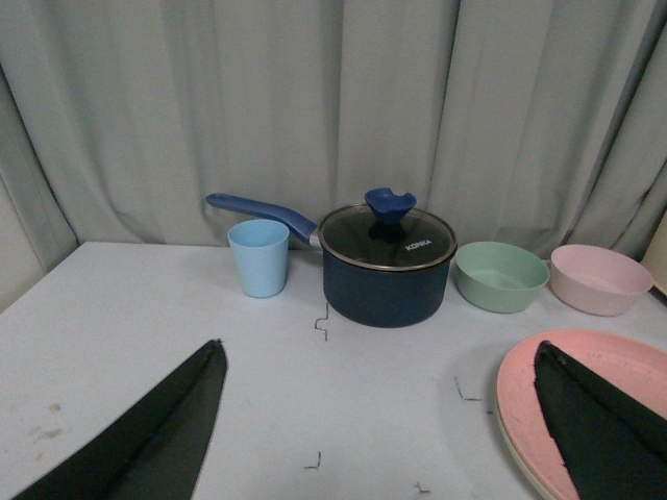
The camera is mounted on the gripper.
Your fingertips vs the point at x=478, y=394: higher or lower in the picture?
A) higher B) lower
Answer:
A
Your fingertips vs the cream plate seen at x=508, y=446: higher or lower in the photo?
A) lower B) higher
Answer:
B
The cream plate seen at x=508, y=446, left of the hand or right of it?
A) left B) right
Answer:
B
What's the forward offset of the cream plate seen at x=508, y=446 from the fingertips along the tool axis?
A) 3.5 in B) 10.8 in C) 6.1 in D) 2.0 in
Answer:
C
